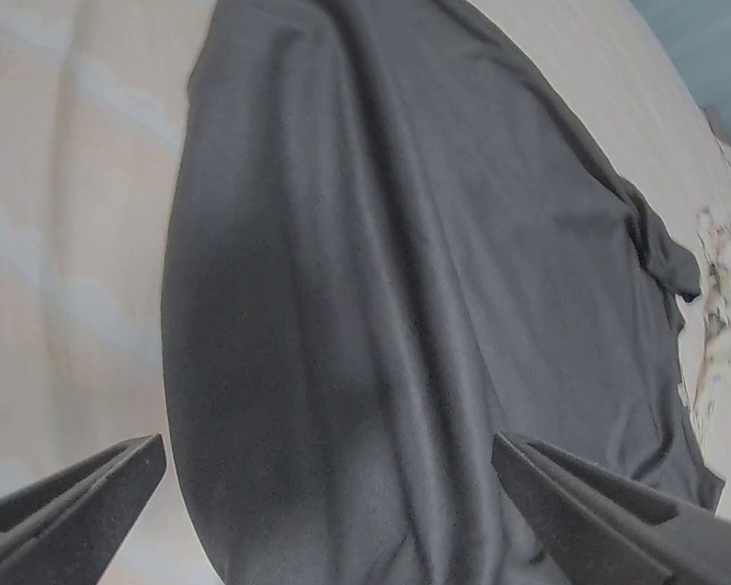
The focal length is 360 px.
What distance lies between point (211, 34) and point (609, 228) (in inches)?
12.82

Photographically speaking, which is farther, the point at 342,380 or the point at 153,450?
the point at 342,380

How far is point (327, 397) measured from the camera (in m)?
0.140

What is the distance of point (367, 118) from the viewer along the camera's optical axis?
16.5 cm

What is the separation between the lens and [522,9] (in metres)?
0.294

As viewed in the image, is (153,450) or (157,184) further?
(157,184)

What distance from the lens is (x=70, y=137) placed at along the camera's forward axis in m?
0.102

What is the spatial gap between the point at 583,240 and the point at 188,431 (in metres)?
0.284

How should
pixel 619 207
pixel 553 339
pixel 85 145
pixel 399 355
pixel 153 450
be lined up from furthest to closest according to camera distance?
pixel 619 207 > pixel 553 339 > pixel 399 355 > pixel 85 145 > pixel 153 450

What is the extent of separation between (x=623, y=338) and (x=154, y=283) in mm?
351

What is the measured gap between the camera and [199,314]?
12.0cm

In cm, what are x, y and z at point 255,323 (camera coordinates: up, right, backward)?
(-1.2, -4.1, -12.9)

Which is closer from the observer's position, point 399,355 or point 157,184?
point 157,184

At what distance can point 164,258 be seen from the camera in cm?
11.8

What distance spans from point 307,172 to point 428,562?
0.650ft

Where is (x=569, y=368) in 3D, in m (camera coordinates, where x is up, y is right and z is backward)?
(-0.052, 0.138, -0.225)

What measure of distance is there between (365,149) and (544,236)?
137 millimetres

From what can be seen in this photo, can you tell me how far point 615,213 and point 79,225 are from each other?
377mm

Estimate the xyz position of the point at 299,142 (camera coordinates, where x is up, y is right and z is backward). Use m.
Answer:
(0.068, -0.029, -0.152)

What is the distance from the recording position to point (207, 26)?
0.443 feet

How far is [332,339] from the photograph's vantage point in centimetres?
14.5

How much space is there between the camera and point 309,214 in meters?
0.149

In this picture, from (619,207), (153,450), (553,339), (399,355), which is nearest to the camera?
(153,450)
